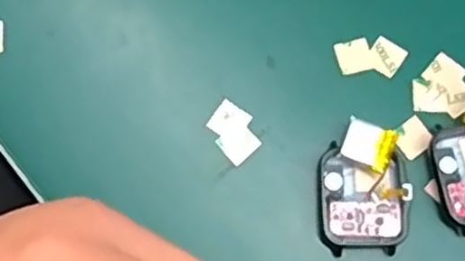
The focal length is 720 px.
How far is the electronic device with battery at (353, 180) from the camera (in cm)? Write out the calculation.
Edge pixels: (353, 116), (353, 248)
Real size ≈ 5.7 cm
Size in the image = 248 - 116 = 132 px
Distance from the camera = focal length * real size / size in the image = 720 * 5.7 / 132 = 31.1 cm
